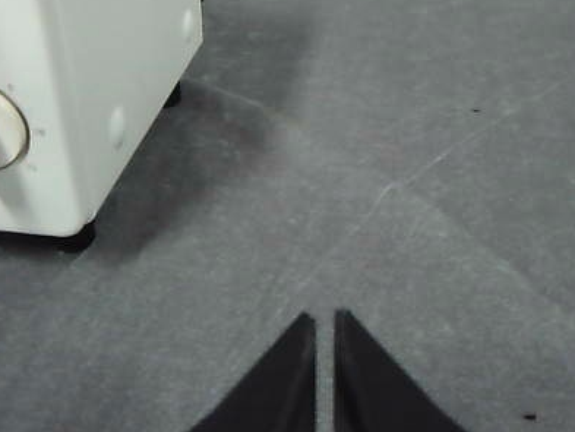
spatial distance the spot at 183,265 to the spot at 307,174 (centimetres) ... 9.6
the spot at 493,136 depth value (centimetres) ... 40.5
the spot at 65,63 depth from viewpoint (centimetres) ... 23.9
